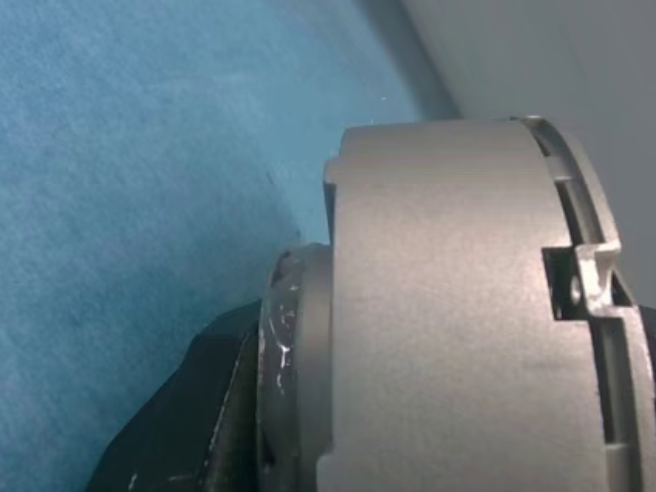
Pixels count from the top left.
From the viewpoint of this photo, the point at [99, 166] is 0.115 m away.
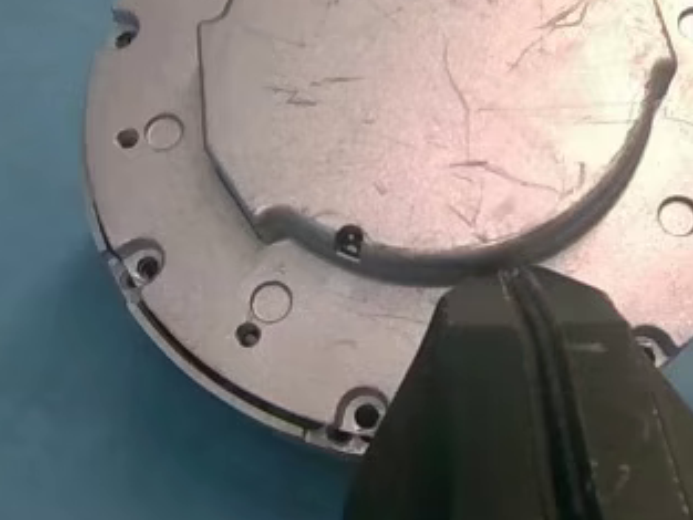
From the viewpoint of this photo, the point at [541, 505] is 0.061 m away.
